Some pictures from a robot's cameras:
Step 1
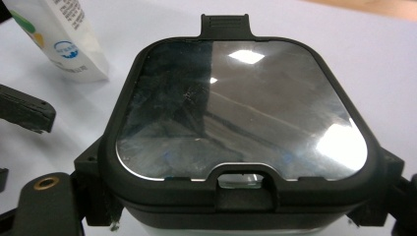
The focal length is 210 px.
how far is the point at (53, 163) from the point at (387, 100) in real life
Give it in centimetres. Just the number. 27.7
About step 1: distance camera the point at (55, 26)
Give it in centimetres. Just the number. 17.8
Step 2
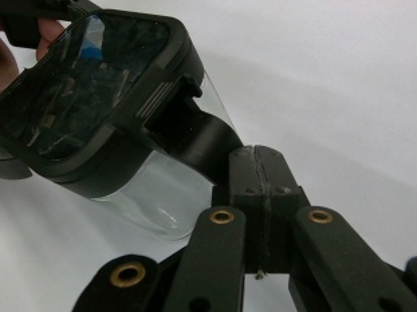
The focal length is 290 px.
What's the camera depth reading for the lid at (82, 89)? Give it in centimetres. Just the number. 10.6
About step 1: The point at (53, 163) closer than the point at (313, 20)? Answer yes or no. Yes.
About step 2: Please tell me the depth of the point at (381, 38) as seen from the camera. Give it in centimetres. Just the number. 18.3
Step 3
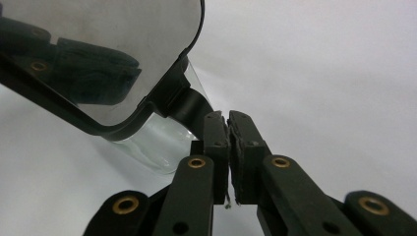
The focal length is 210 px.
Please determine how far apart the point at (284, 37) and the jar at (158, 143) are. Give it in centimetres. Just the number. 16.3
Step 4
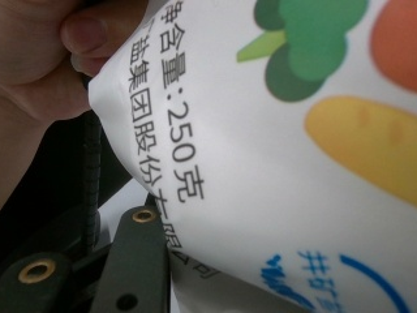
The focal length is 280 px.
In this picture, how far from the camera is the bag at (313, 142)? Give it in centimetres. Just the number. 5.2
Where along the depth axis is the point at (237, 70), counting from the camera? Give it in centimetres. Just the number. 5.9
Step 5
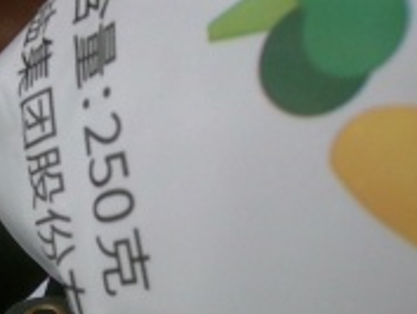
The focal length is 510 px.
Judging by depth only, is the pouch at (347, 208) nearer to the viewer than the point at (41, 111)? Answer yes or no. Yes.
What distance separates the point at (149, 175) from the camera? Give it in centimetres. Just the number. 6.5
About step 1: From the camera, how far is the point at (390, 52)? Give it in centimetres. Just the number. 20.2
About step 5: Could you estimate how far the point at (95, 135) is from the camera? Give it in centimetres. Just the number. 7.0
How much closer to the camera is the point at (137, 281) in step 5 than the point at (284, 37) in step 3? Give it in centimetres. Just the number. 14.9
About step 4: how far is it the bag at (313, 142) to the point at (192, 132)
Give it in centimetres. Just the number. 2.6
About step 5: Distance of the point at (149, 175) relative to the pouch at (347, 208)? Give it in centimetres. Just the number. 2.4
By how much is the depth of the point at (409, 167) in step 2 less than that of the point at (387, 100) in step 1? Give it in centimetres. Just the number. 3.5
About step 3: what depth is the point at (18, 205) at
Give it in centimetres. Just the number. 20.3
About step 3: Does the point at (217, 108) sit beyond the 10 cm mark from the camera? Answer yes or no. Yes.
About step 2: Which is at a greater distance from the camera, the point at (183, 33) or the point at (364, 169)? point at (364, 169)
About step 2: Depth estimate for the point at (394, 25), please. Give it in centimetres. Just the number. 18.4
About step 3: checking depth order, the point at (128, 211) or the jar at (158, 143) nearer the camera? point at (128, 211)
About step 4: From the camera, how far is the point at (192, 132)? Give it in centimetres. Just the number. 6.5
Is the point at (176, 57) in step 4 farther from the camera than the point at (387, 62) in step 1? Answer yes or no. No.
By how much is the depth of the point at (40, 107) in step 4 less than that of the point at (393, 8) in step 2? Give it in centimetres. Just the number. 6.5
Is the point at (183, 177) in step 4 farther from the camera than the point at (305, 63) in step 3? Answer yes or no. No.
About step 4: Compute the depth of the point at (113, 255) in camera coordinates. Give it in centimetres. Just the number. 7.2
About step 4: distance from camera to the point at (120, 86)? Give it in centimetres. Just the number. 7.8
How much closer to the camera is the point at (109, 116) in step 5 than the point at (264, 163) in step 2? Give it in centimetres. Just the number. 2.5
